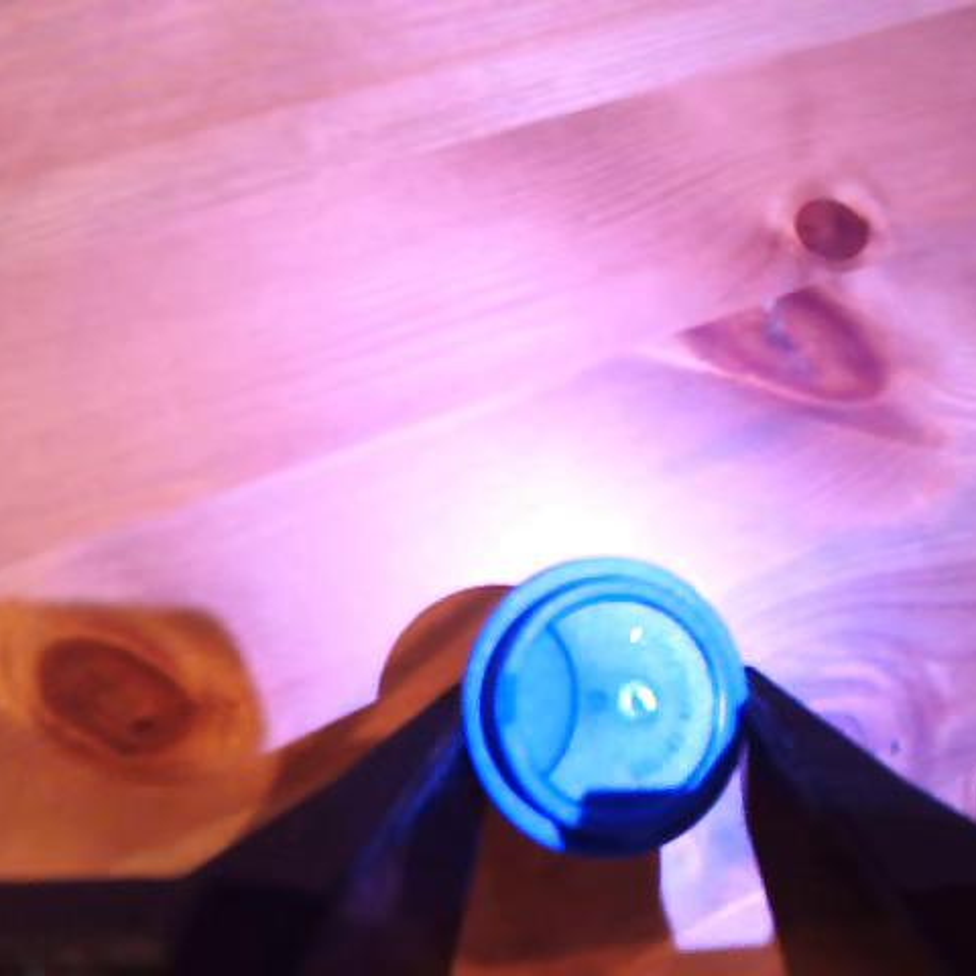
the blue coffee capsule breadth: 3.4 centimeters.
